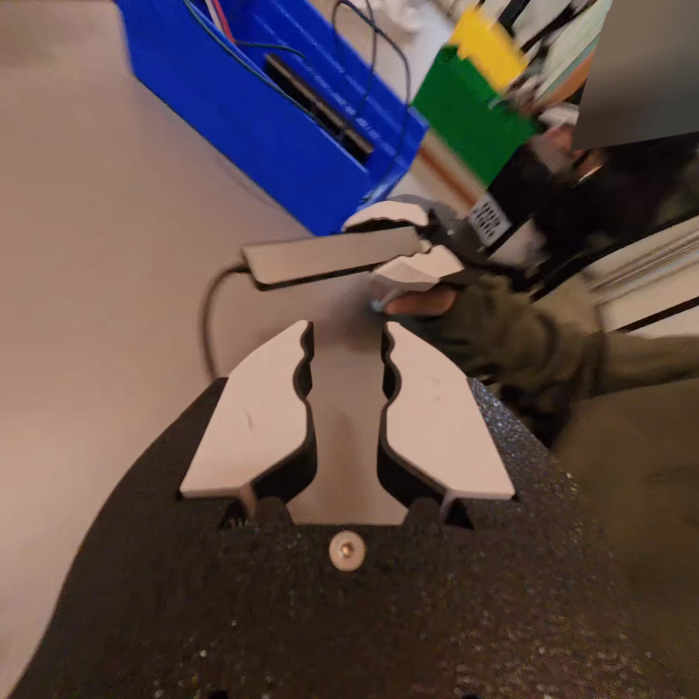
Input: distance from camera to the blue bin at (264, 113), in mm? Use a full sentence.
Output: The distance between the lens and the blue bin at (264, 113) is 271mm.
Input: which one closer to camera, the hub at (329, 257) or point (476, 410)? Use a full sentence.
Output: Of the hub at (329, 257) and point (476, 410), the one in front from the camera's view is point (476, 410).
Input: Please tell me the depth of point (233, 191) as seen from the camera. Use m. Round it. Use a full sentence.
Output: Along the camera's viewing axis, point (233, 191) is 0.31m out.
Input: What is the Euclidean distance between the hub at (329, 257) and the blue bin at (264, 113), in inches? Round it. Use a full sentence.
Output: Measured point to point, the hub at (329, 257) and the blue bin at (264, 113) are 8in apart.
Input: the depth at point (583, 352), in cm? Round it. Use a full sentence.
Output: The range from the camera to point (583, 352) is 38cm.
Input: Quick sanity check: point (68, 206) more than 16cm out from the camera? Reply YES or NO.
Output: YES
